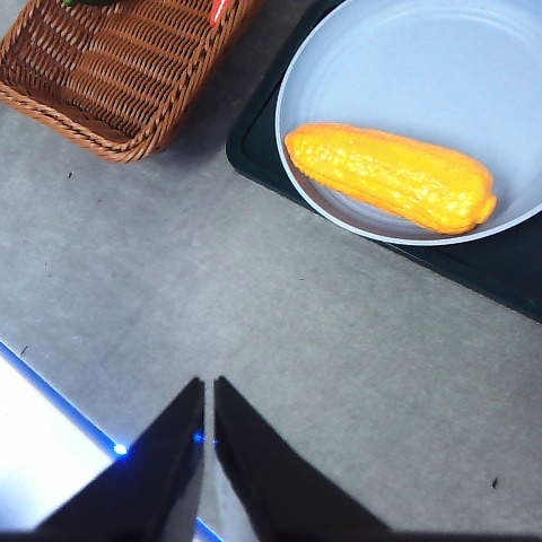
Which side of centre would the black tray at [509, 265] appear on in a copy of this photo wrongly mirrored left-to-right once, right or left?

Left.

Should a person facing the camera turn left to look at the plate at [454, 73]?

Yes.

